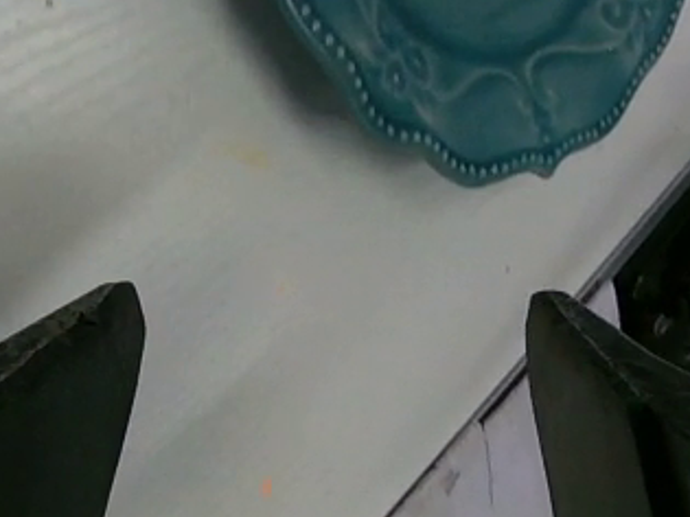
<question>Could you tell me how far apart point (x=222, y=423) and point (x=274, y=250) really are? (in cm)</question>
<answer>4.8</answer>
<question>Guess how far point (x=621, y=419) is from the lens. (in cm)</question>
<answer>9.5</answer>
<question>Estimate the camera's range to point (x=55, y=51). (in cm)</question>
<answer>17.2</answer>
<question>what depth is point (x=393, y=364) at
(in cm)</question>
<answer>27.5</answer>
<question>Nearer to camera: point (x=483, y=366), or point (x=121, y=115)?</question>
<answer>point (x=121, y=115)</answer>
<question>From where this photo was taken, how far away is point (x=222, y=423)? (in cm)</question>
<answer>23.1</answer>
